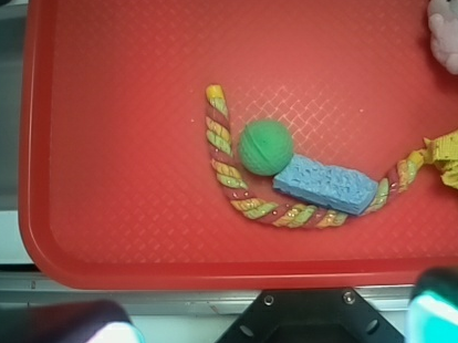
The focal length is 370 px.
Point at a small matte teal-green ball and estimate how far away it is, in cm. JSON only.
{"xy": [266, 147], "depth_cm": 26.1}
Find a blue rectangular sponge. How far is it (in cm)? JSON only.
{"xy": [325, 187], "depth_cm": 26.3}
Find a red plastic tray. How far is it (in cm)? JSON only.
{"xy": [122, 22], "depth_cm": 29.1}
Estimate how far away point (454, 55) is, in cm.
27.9
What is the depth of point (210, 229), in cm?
28.5
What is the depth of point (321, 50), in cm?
29.5
